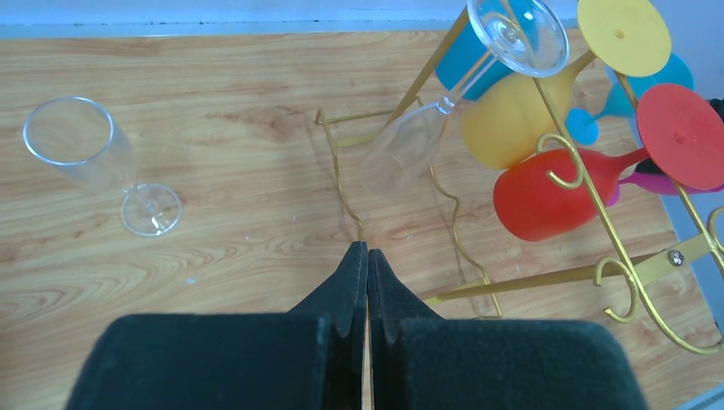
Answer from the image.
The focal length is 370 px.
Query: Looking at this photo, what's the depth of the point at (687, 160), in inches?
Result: around 9.1 inches
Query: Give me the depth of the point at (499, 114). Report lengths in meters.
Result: around 0.340 meters
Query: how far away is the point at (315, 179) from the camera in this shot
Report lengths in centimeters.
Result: around 51.6 centimeters
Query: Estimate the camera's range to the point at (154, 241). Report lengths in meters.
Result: around 0.440 meters
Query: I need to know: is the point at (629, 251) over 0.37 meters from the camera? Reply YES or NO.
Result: YES
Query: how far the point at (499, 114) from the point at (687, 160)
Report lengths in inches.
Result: around 5.8 inches
